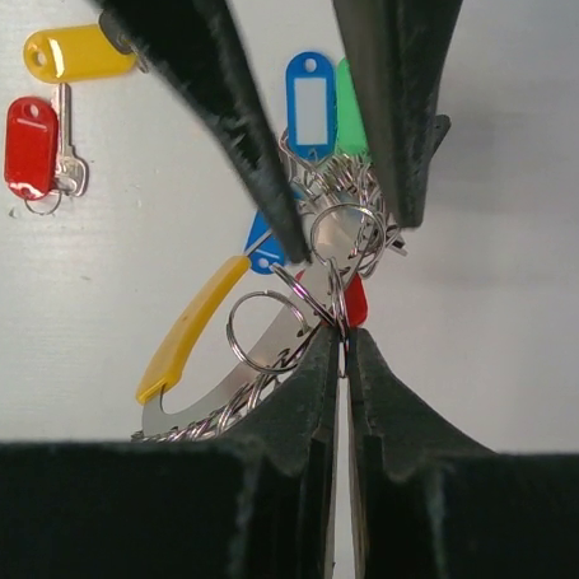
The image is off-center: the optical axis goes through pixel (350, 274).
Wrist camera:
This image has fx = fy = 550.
(1) Determine the 3D coordinates of the yellow-tagged key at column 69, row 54 in the camera frame, defined as x right, y down, z forward, and express them in cm.
Solution: (-12.4, -9.7, 24.0)
(2) Find the red tag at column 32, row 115 in the camera frame (x right, y down, z forward) and report its coordinates in cm.
Solution: (-14.7, -7.3, 25.1)
